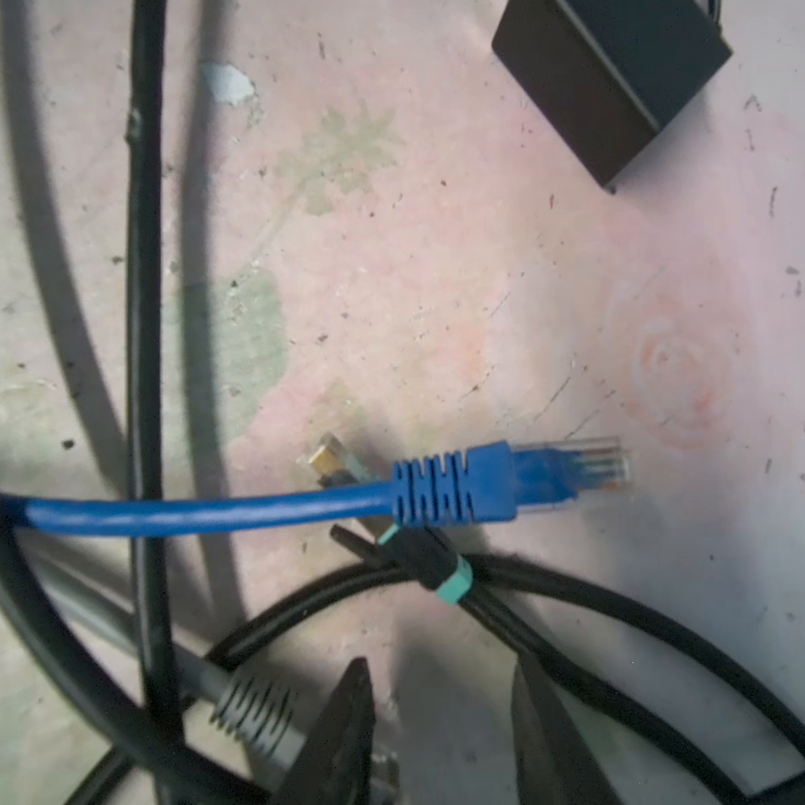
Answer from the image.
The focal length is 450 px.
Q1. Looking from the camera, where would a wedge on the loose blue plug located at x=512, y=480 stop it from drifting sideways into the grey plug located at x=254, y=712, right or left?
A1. left

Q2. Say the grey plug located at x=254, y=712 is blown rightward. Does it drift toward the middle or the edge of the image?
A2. the middle

